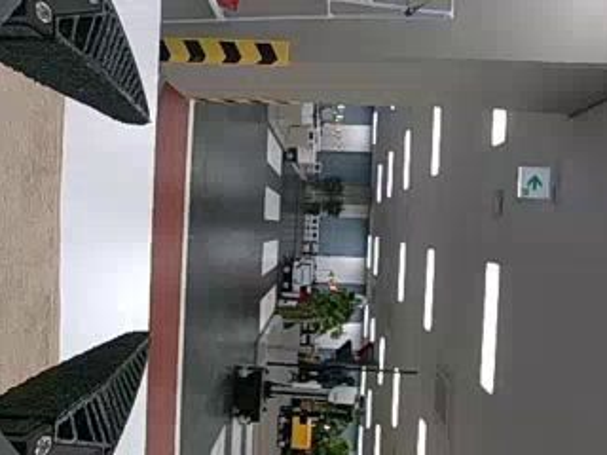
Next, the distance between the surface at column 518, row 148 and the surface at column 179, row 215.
Approximately 2.91 m.
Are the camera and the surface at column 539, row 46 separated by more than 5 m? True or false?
False.
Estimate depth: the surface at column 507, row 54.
Approximately 2.02 m.
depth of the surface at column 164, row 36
Approximately 2.15 m.
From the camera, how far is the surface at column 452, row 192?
Approximately 5.51 m.
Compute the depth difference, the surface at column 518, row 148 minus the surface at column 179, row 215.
Approximately 0.56 m.
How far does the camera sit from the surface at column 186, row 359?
Approximately 3.26 m.
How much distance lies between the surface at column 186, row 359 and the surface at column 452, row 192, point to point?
Approximately 3.99 m.
